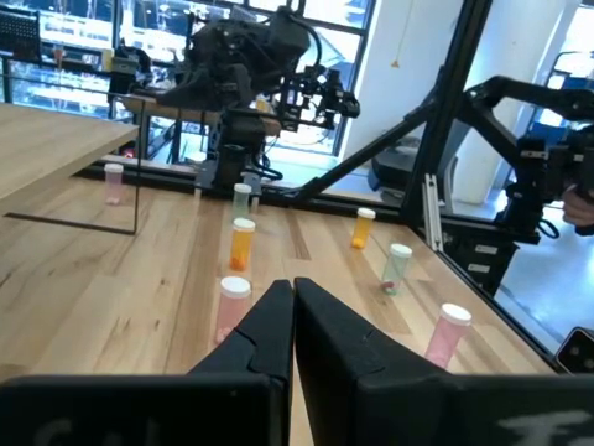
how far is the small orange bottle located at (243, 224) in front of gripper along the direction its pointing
365 mm
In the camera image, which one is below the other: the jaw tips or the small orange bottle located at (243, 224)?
the jaw tips
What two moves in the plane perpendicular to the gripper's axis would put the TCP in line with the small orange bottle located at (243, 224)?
25 mm to the left / 110 mm down
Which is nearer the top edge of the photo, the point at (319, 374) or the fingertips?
the fingertips
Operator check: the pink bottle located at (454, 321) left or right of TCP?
right
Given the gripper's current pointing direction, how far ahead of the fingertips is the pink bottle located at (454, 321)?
219 mm
